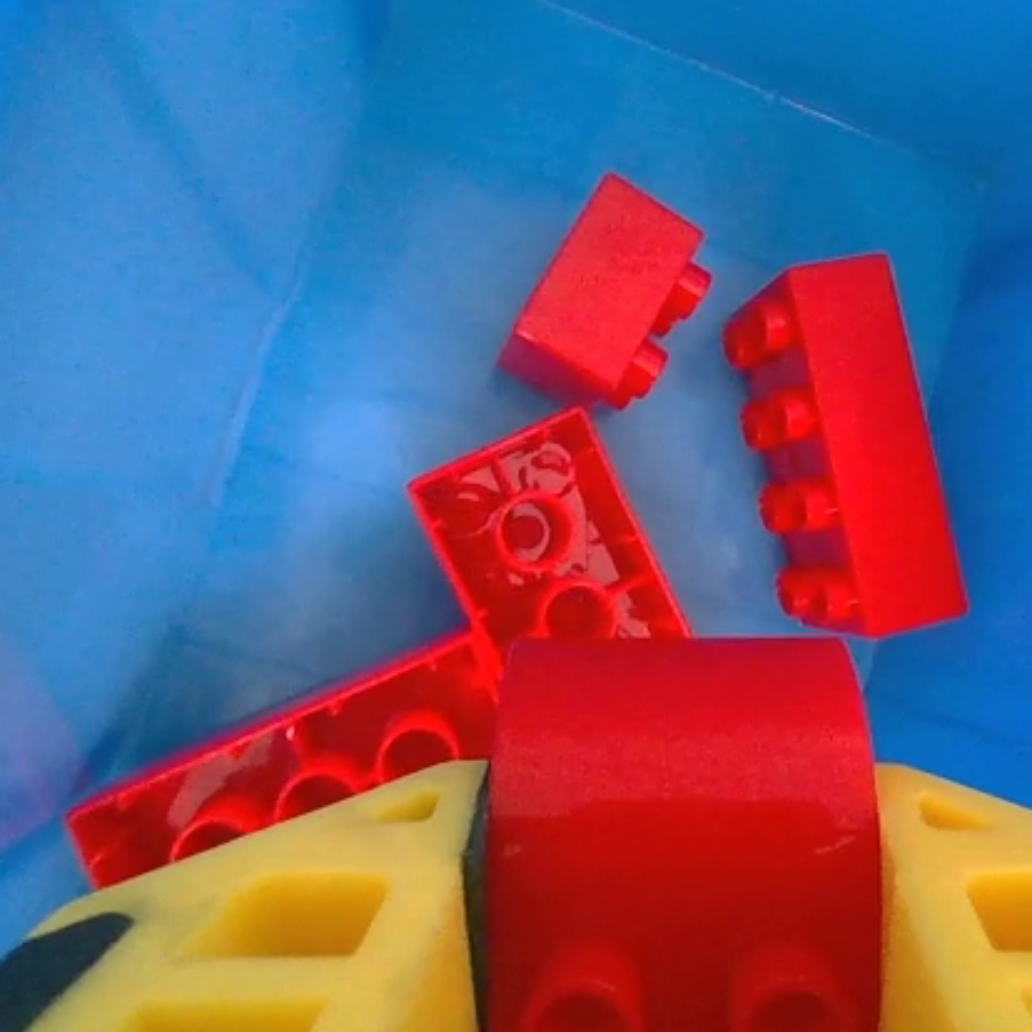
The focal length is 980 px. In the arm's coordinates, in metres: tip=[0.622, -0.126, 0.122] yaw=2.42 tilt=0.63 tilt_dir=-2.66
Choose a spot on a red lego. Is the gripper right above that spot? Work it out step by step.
Red lego: pixel (676, 816)
Where the gripper would land: (676, 823)
Error right in the image: about -0.005 m
Error up in the image: about 0.005 m
Image right, in the arm's axes = (cos(yaw), sin(yaw)) = (cos(2.42), sin(2.42)) = (-0.751, 0.661)
Image up, in the arm's axes = (-sin(yaw), cos(yaw)) = (-0.661, -0.751)
Move = error right * image right + error up * image up = -0.005 * (-0.751, 0.661) + 0.005 * (-0.661, -0.751) = (0.000, -0.007) m
Target = tip + move = (0.622, -0.126) + (0.000, -0.007) = (0.622, -0.133) m
Distance to move = sqrt(0.000^2 + (-0.007)^2) = 0.007 m
Lined up (within 0.02 m)? 0.007 < 0.02, so yes
